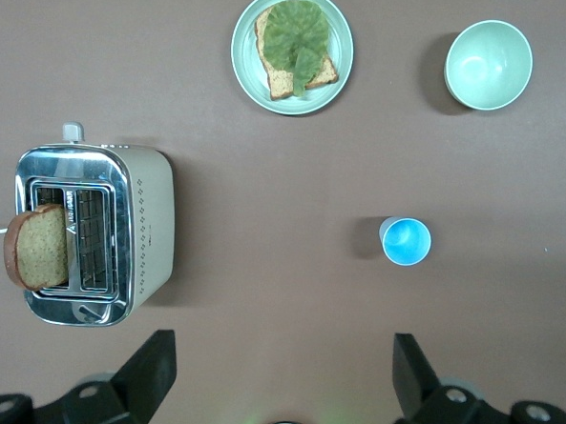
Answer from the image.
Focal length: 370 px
Input: How far to go forward till I'm level with the toaster located at <113, 190>?
A: 0.326 meters
B: 0.659 meters
Output: A
Input: gripper has to go right for the toaster located at <113, 190>?
A: No
B: Yes
Output: A
Input: Up or down in my own frame, to aim at the toaster located at <113, 190>?
A: up
B: down
Output: A
